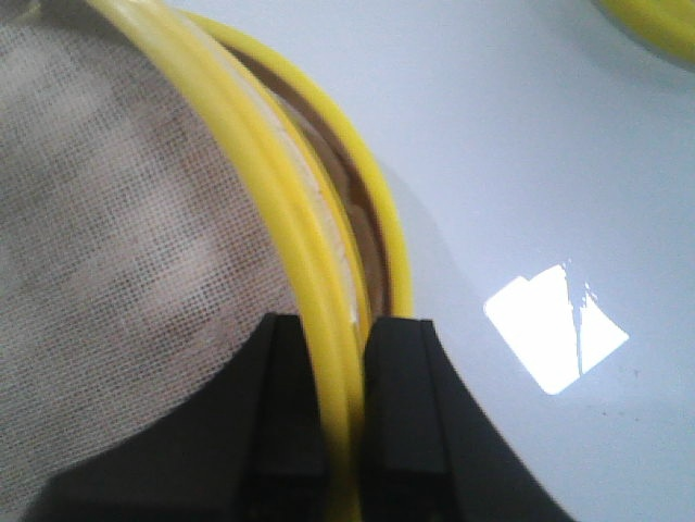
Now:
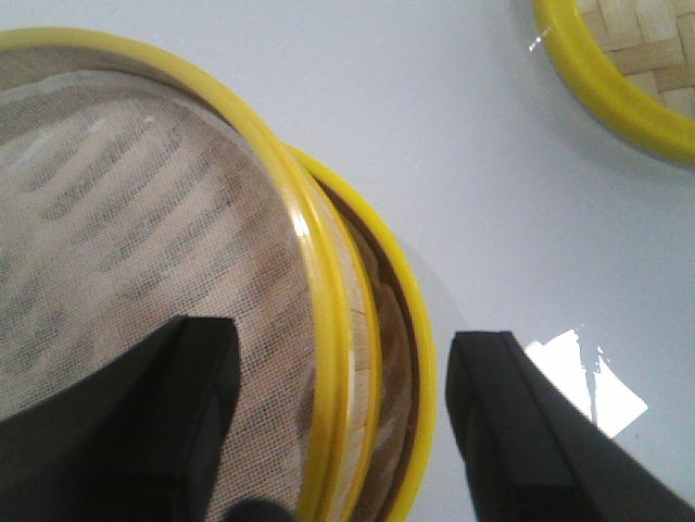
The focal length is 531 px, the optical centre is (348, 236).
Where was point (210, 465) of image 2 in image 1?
on the gripper
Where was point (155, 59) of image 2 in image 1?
out of view
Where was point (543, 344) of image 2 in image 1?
[527, 279]
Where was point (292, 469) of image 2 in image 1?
hidden
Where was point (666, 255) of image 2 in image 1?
[674, 174]
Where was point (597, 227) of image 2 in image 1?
[598, 143]
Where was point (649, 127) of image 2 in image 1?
[663, 22]
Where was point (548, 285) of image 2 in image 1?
[539, 210]
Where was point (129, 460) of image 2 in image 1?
on the gripper
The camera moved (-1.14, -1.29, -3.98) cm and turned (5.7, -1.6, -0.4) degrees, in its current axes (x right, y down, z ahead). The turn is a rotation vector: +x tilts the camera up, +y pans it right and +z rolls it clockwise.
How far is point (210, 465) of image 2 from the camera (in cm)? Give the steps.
Same point in image 1: it moves with the camera, so can't triangulate
Depth by eye ≈ 8.4 cm
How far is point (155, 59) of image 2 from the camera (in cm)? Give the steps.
Same point in image 1: out of view, so can't triangulate
Depth by eye ≈ 15.4 cm
